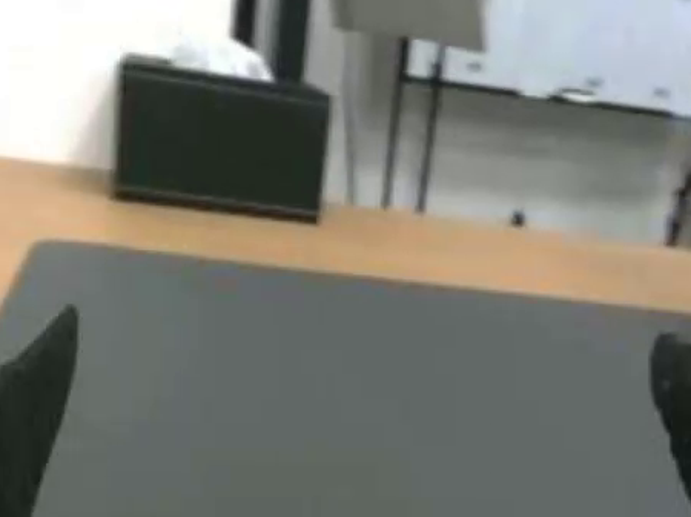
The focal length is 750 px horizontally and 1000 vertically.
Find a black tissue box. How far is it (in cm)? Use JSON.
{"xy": [220, 143], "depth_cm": 71.0}
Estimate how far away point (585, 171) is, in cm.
331.0
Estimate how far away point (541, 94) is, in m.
3.006
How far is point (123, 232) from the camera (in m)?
0.624
